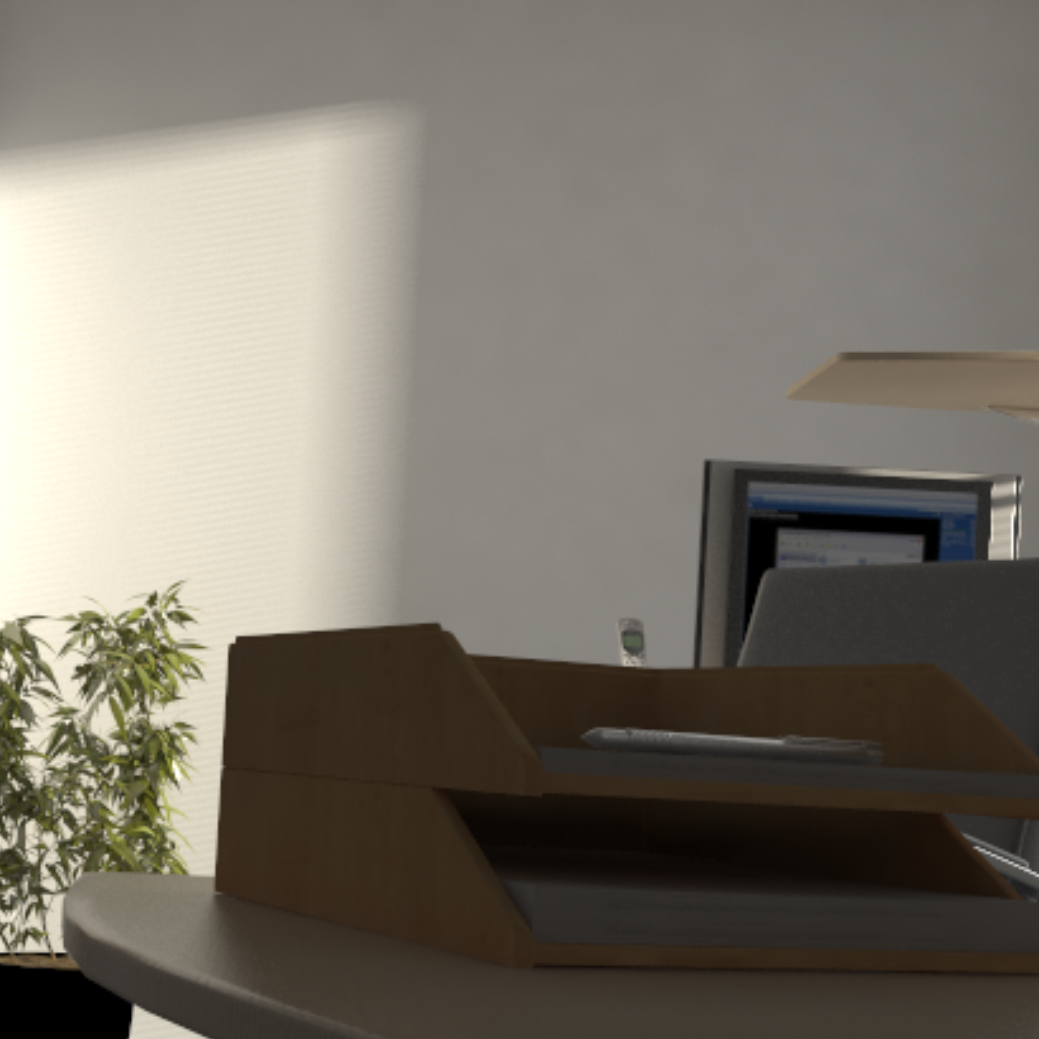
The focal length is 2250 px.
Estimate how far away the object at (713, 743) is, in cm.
82.8
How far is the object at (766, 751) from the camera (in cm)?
85.7
